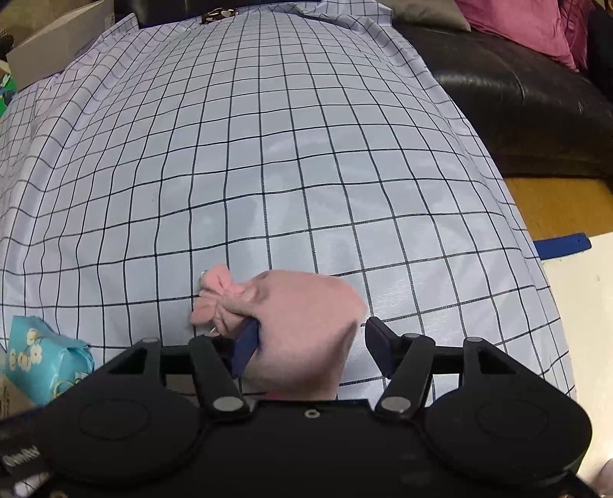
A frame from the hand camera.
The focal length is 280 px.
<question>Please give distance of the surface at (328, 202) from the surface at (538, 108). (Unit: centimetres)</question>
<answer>~63.4 cm.</answer>
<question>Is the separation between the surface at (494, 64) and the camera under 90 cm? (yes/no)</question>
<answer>Yes.</answer>
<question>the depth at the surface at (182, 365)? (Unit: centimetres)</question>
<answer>~8.3 cm.</answer>
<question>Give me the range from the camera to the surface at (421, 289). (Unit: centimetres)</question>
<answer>~19.3 cm.</answer>
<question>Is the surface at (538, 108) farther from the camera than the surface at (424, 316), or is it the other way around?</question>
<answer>The surface at (538, 108).</answer>
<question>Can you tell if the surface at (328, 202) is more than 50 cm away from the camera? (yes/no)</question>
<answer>No.</answer>
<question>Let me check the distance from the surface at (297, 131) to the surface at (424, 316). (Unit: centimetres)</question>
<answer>~20.2 cm.</answer>
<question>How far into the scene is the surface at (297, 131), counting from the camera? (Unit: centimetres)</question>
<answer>~26.3 cm.</answer>
